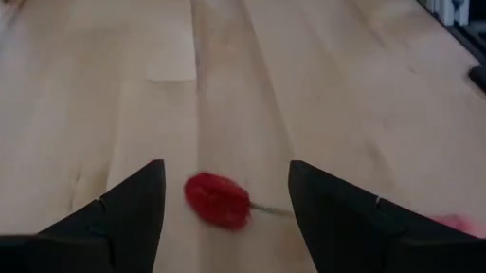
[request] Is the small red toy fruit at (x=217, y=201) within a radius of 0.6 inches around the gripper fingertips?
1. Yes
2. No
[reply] 2.
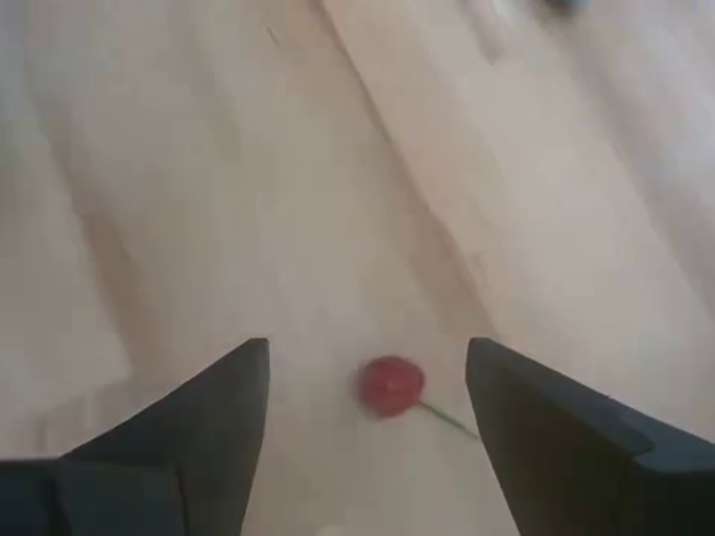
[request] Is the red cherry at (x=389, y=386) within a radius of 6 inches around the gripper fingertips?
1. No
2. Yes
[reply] 2.
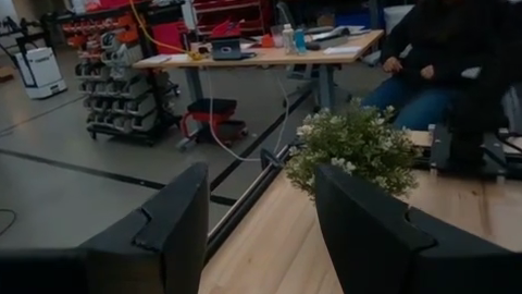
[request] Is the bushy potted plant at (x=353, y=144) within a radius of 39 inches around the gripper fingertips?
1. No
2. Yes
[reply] 2.
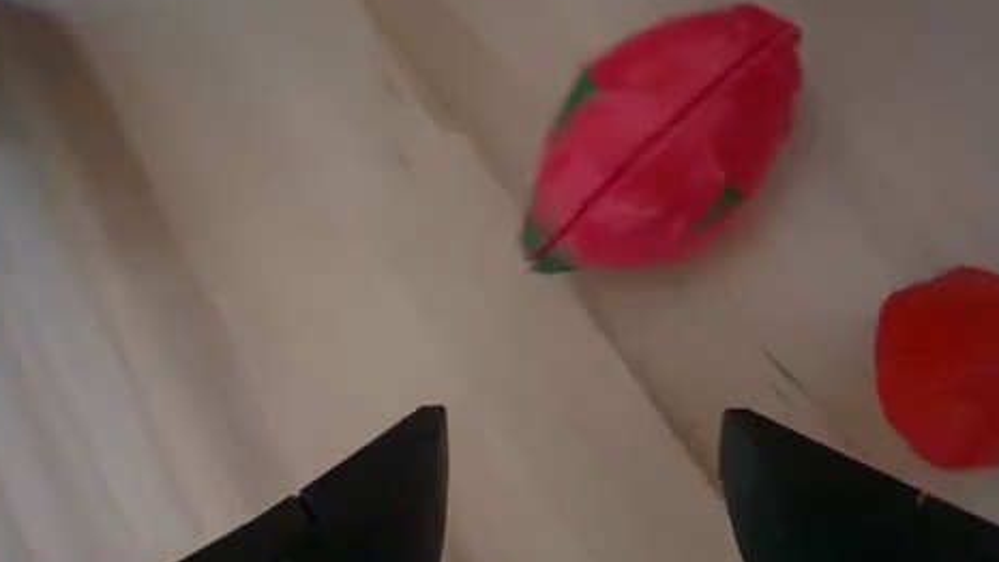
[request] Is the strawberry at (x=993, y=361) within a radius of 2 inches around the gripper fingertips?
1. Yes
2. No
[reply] 2.
